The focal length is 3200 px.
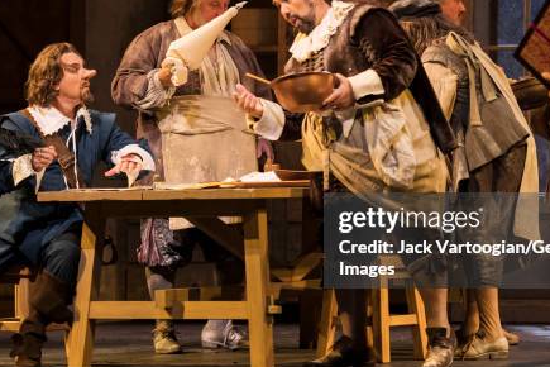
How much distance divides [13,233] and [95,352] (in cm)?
162

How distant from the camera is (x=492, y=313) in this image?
1181 cm

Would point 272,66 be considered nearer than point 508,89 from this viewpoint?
No

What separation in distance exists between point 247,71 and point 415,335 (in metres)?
1.78

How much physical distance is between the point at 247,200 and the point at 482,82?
173 cm

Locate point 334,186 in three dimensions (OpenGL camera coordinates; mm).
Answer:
(196, -10, -10572)

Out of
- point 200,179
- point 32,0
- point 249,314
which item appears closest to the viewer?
point 249,314

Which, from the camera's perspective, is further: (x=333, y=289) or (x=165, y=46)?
(x=165, y=46)

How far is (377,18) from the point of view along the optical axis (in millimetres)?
10521

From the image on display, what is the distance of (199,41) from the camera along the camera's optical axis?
39.5 ft

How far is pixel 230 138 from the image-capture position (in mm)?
12826

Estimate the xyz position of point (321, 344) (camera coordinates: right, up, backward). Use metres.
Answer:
(0.16, -0.56, -11.12)

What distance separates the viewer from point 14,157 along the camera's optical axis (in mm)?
11080

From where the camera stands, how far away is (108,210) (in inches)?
427

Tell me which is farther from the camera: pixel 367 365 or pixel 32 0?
pixel 32 0

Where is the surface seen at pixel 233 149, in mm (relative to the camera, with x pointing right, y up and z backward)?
(-167, 134, -12834)

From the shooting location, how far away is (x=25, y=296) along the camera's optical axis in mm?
11514

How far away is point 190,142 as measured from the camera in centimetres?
1274

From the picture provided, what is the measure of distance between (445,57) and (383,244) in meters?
1.44

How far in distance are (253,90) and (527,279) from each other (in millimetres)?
3088

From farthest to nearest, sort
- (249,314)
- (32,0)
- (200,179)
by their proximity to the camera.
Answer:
(32,0), (200,179), (249,314)

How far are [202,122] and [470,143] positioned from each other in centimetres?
137

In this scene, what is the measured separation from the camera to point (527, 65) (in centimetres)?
949
